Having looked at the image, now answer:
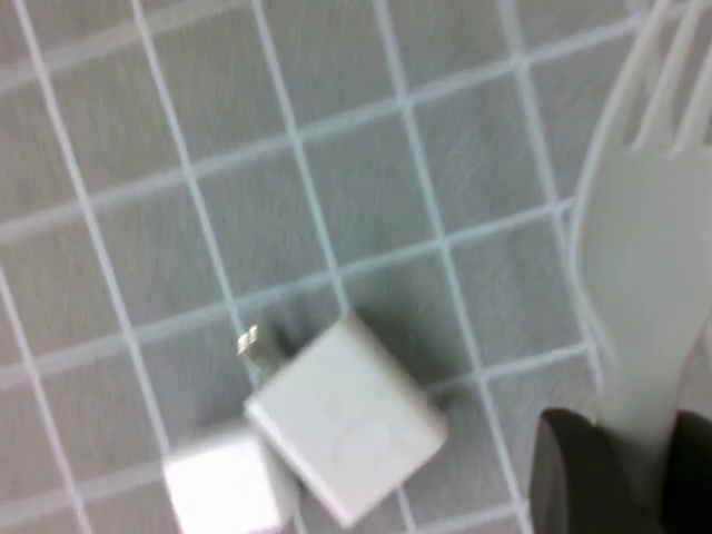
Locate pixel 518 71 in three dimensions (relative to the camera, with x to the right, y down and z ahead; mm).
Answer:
(60, -77, 249)

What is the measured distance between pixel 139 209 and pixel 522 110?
0.150 metres

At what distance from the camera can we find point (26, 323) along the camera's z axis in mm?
269

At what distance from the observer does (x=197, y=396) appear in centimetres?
26.6

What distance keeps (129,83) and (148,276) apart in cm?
7.4

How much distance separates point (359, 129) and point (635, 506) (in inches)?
7.59

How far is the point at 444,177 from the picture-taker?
10.01 inches

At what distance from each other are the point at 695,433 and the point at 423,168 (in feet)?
0.541

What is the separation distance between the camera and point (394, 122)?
0.832ft

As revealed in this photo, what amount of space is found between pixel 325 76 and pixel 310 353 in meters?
0.107

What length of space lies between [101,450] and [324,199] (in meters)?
0.133

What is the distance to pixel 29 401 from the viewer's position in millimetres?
270

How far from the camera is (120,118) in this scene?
0.261 metres

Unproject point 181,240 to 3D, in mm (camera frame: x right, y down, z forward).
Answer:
(-67, -16, 263)

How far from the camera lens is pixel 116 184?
26.3 centimetres

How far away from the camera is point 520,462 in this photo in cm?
26.0

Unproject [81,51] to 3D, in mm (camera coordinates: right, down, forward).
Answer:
(-104, -88, 260)

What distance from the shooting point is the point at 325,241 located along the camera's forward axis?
0.851ft
